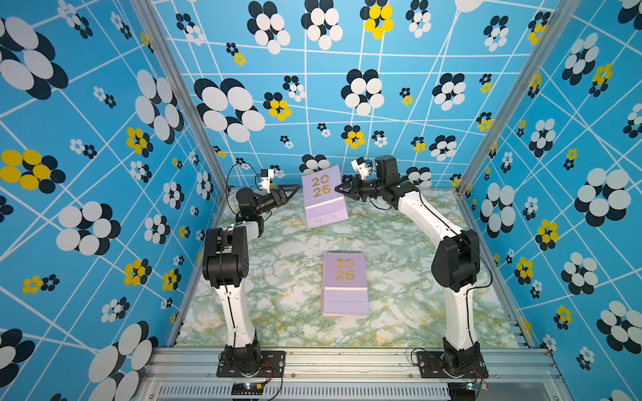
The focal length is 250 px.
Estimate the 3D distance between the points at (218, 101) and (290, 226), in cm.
56.5
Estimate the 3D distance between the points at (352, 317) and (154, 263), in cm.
66.8
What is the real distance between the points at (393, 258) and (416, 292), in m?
0.15
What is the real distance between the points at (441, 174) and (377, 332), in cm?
80.5
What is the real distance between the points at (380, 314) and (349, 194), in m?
0.43
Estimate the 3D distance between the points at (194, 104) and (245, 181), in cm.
41.4
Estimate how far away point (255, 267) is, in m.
0.96
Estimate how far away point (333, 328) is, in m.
0.82
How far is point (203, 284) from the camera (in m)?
0.92
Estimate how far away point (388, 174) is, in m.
0.73
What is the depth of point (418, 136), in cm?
104.6
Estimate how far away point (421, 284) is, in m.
0.92
